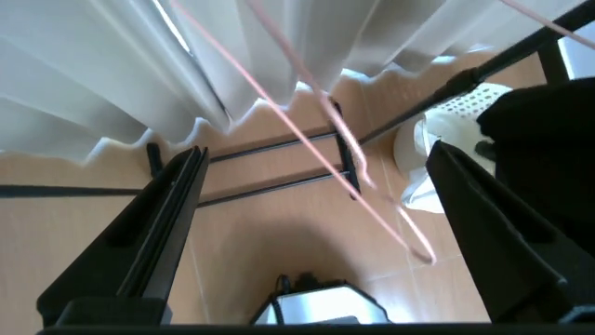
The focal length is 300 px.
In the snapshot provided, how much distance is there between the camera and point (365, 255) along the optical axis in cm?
124.1

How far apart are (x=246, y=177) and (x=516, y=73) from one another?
1.295 meters

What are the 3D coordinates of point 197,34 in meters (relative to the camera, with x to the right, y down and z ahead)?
(-0.191, -0.256, 0.595)

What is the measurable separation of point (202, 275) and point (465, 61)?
1.457m

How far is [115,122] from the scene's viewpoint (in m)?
0.996

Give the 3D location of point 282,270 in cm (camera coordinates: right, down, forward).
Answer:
(-5.3, 41.3, 121.5)

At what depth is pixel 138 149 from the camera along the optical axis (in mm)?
1229

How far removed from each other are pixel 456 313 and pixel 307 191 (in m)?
0.781

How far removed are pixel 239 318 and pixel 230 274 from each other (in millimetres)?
170

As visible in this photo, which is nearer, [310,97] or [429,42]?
[429,42]

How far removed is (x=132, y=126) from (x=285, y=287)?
0.768 meters

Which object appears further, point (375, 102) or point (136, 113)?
point (375, 102)

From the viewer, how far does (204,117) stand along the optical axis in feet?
3.965

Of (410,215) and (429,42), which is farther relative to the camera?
(410,215)

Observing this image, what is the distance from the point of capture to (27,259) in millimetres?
1163

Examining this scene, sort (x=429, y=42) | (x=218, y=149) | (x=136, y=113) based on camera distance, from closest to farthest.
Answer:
(x=136, y=113) < (x=429, y=42) < (x=218, y=149)

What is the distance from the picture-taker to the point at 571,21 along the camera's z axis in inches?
11.43

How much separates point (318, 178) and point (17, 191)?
3.068 ft

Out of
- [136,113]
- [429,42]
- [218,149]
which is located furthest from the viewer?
[218,149]

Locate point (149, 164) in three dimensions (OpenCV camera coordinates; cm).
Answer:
(-58.6, -0.8, 122.3)

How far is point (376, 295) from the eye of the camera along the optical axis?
1.226 m

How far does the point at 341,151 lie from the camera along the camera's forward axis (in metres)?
1.265

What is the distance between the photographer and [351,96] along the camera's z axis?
4.321 feet
